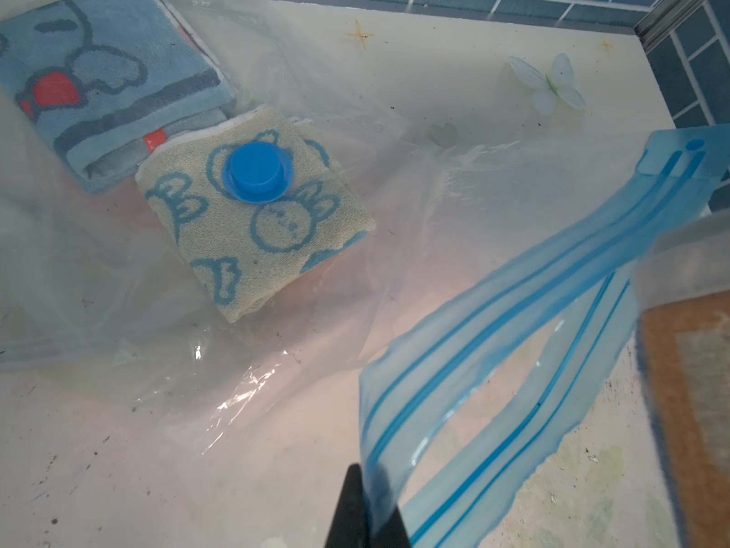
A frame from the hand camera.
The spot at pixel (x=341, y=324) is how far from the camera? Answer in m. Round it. The camera is 0.25 meters from the spot at pixel (x=341, y=324).
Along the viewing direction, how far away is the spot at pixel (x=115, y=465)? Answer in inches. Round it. Roughly 8 inches from the viewpoint.
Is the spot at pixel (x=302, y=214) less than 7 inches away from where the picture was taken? no
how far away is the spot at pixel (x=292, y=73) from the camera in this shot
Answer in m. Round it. The camera is 0.30 meters from the spot at pixel (x=292, y=73).
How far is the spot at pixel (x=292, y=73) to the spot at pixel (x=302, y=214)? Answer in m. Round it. I'd say 0.15 meters.
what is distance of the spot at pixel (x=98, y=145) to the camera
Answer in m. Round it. It's about 0.23 meters away.
